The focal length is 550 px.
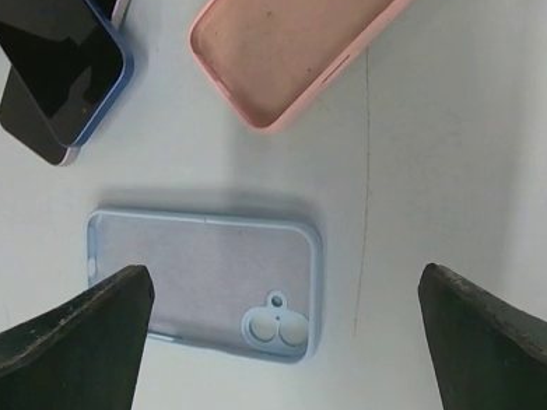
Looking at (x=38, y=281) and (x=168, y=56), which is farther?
(x=38, y=281)

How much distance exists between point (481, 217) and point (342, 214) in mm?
66

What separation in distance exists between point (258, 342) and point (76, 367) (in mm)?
207

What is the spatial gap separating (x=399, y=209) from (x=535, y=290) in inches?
2.73

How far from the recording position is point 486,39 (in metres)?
0.234

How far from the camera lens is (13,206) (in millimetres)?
374

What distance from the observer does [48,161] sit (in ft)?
1.133

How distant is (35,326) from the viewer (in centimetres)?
9.9

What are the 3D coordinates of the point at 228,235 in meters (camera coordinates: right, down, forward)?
(-0.024, 0.017, 0.300)

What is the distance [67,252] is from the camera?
356 mm

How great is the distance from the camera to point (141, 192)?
1.064 feet

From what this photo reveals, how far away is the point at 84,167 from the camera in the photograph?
34.2cm

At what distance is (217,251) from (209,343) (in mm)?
54

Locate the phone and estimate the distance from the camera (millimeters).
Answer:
[60,42], 318 millimeters

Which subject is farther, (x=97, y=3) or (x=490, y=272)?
(x=97, y=3)

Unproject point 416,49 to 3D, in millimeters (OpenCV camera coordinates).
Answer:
(65, -70, 248)

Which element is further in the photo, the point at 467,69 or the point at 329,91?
the point at 329,91

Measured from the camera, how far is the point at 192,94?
30.2 centimetres
